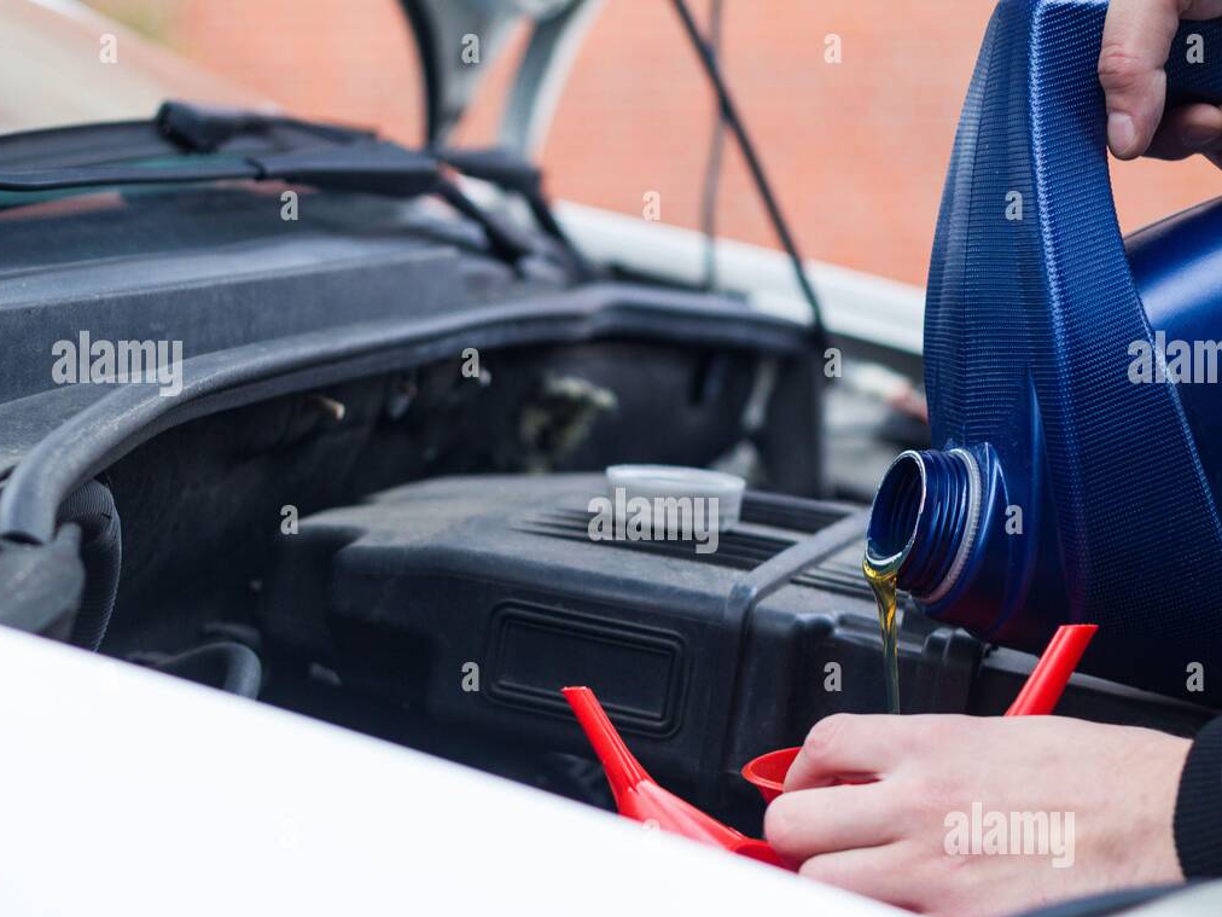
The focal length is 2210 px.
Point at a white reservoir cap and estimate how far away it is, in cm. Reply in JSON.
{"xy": [678, 487], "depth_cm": 116.8}
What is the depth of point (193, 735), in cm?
75.5
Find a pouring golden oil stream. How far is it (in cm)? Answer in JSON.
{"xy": [886, 616], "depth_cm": 98.8}
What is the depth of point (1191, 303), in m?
0.954
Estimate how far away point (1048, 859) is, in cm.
80.6
